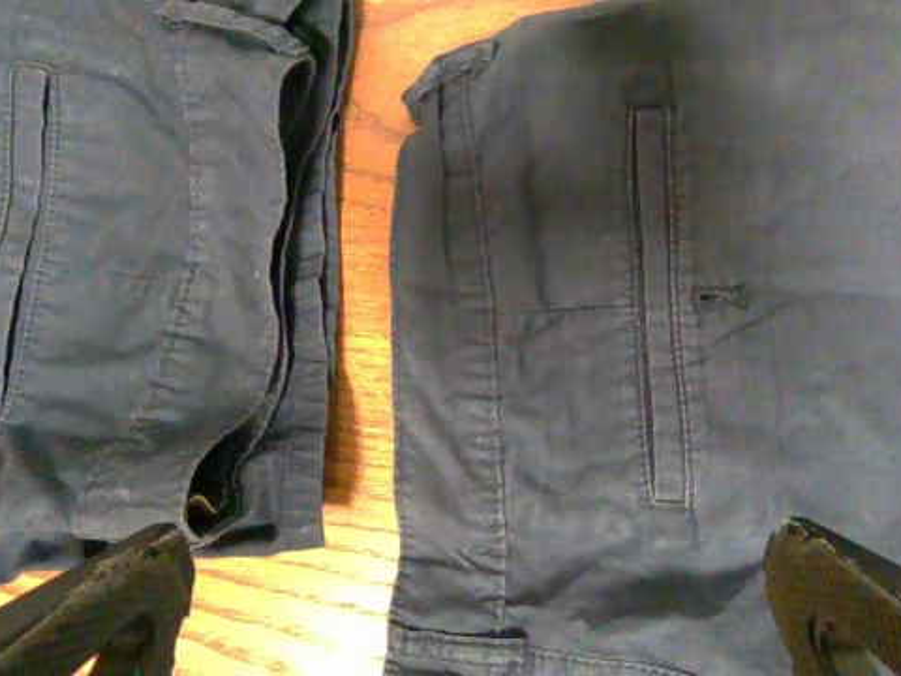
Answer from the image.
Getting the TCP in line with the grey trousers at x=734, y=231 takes 3.8 in to the right and 0.3 in up.
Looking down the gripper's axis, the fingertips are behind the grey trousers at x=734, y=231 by 6.1 in.
